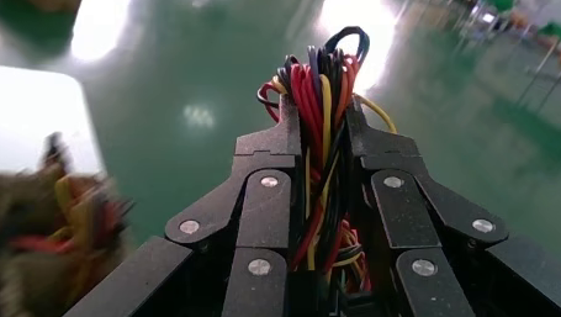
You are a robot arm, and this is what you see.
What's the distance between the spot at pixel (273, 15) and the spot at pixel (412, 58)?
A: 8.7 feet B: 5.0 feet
B

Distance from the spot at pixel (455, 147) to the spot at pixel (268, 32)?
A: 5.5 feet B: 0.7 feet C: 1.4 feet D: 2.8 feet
A

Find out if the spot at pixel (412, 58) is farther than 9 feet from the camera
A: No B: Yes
B

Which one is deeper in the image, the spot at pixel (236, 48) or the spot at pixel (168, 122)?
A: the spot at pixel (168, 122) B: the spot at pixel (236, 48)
B

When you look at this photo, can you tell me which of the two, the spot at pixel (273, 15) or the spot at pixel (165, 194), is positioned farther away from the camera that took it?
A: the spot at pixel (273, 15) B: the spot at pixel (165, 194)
A

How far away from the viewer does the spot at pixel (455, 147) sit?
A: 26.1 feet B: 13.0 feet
B

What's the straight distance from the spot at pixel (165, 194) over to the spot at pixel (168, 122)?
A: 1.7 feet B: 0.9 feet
A

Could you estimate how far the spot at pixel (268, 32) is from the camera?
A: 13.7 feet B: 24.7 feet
A

